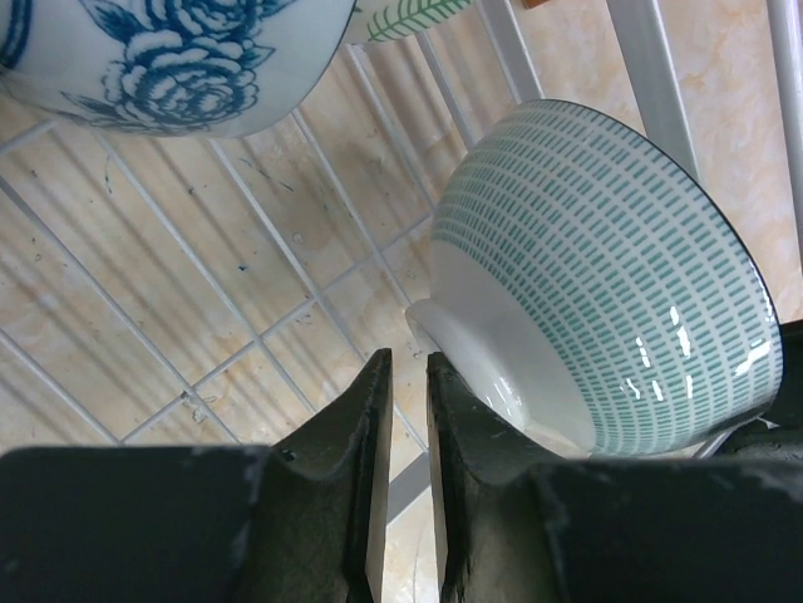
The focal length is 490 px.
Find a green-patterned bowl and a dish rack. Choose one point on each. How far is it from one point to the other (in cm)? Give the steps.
Green-patterned bowl: pixel (600, 307), depth: about 11.4 cm
Dish rack: pixel (57, 258), depth: about 17.4 cm
Offset across the image: about 17.1 cm
Depth offset = 17.4 - 11.4 = 6.0 cm
Total distance = sqrt(offset across the image^2 + depth offset^2) = sqrt(17.1^2 + 6.0^2) = 18.1 cm
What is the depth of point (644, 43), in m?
0.13
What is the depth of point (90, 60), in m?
0.07
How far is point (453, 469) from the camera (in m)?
0.07
